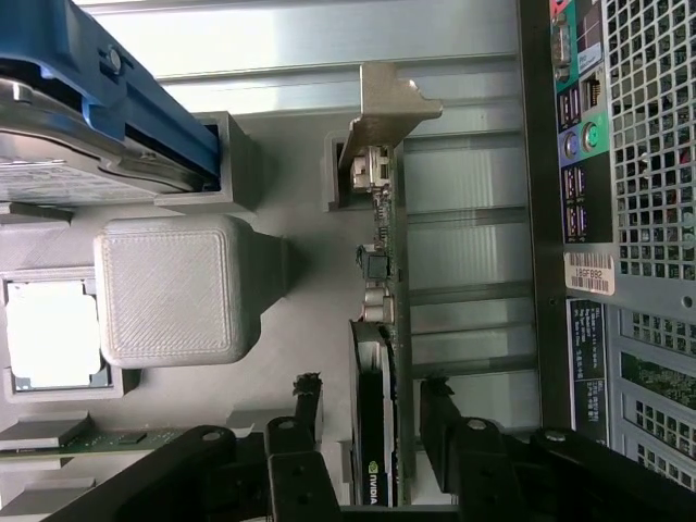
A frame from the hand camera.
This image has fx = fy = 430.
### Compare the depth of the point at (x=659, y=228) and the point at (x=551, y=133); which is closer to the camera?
The point at (x=659, y=228)

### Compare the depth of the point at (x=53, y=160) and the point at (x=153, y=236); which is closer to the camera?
The point at (x=153, y=236)

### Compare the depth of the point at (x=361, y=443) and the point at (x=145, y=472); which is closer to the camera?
The point at (x=145, y=472)

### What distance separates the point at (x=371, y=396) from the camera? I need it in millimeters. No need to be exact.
145 mm

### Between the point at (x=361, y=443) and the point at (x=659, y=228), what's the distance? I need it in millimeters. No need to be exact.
127 mm

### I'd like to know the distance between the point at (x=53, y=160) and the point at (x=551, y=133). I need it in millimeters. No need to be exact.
203 mm

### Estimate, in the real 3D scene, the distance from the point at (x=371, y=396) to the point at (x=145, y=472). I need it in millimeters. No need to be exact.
79 mm

